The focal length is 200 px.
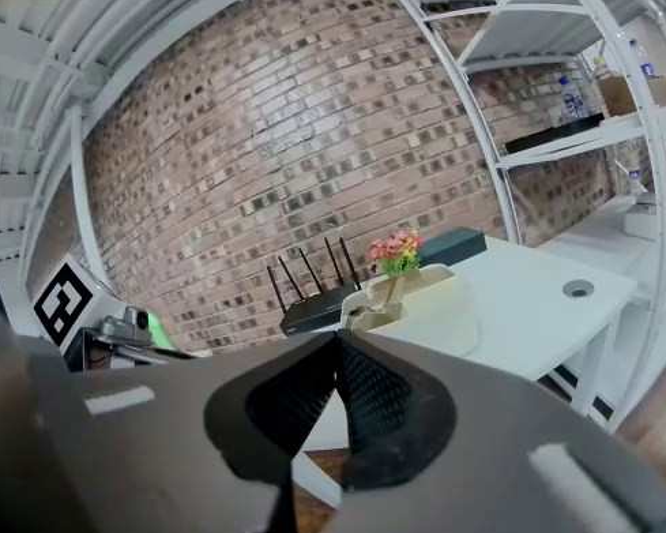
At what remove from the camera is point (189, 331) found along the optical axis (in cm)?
103.0

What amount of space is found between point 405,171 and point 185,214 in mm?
981

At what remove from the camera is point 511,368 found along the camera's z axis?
0.230m

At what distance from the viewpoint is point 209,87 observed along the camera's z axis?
0.648m

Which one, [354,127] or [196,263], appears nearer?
[354,127]

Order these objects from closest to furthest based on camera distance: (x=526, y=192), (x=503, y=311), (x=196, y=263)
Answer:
(x=503, y=311) → (x=526, y=192) → (x=196, y=263)

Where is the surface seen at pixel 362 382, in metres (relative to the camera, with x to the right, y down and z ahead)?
(0.013, 0.053, 0.089)

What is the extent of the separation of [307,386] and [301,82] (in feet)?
3.073

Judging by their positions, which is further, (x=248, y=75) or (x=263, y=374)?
(x=248, y=75)

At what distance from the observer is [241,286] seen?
2.925 ft

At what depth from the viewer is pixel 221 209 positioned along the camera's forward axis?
802 millimetres

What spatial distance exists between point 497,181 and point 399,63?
60.1 cm

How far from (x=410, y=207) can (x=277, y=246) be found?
54.2cm

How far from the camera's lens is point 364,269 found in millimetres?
800

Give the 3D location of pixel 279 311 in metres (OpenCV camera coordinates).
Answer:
(-0.233, 0.200, 0.900)

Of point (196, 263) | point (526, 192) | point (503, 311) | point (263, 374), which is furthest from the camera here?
point (196, 263)

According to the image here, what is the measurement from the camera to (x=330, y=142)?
2.216 ft

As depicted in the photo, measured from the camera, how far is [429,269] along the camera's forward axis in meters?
0.372

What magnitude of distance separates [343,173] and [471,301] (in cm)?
61.3

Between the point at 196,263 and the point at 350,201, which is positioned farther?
the point at 196,263

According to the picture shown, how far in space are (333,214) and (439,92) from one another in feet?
2.124

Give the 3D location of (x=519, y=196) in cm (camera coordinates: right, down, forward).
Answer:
(76.5, -25.7, 62.9)

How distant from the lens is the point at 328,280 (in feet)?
2.724
